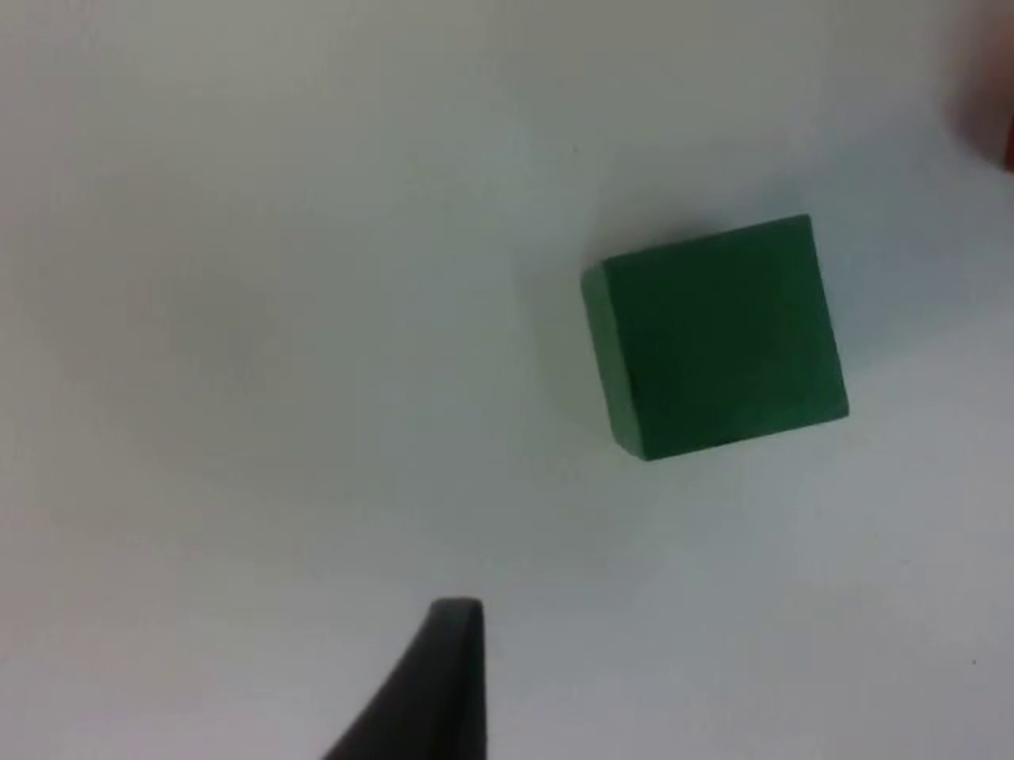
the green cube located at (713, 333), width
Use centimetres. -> 5.9 cm
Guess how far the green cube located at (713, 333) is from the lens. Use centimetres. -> 22.9 cm
